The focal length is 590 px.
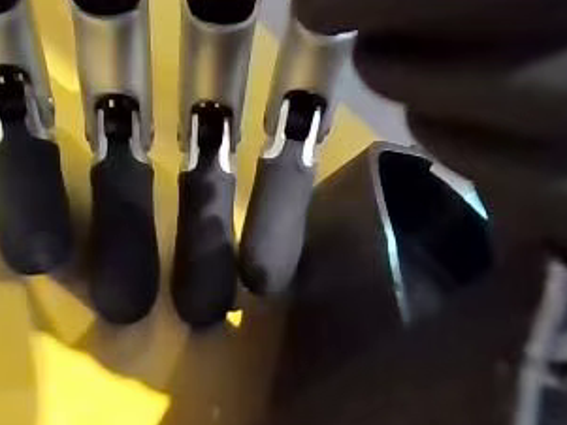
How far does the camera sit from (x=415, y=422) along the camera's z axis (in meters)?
0.067

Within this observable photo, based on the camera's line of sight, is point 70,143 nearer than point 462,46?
No

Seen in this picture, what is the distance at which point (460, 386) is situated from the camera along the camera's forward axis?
66 mm

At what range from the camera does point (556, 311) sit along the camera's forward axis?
0.070 metres

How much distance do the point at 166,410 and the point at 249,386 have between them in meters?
0.020

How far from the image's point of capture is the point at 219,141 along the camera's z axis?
13.2 cm

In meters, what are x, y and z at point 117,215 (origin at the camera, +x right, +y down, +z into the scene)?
(-0.035, 0.001, 0.121)

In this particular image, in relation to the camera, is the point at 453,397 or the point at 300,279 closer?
the point at 453,397

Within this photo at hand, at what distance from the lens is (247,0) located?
0.114 m

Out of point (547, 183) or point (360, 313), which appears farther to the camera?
point (360, 313)

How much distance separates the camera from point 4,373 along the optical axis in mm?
95

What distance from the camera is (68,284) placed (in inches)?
4.62

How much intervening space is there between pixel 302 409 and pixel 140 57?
76mm

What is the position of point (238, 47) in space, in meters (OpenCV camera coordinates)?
(-0.009, -0.033, 0.119)

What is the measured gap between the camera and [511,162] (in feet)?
0.229

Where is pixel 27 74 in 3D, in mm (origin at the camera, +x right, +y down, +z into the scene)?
(-49, -27, 107)

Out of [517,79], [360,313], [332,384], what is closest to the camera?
[517,79]

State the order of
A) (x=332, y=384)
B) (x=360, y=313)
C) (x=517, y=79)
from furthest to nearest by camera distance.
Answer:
(x=360, y=313), (x=332, y=384), (x=517, y=79)

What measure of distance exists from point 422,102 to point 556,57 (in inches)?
0.63

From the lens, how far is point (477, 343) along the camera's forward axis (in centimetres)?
6.9

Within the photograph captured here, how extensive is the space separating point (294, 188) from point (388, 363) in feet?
0.203

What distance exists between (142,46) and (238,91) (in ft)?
0.075

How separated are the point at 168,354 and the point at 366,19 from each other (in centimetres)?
8.6
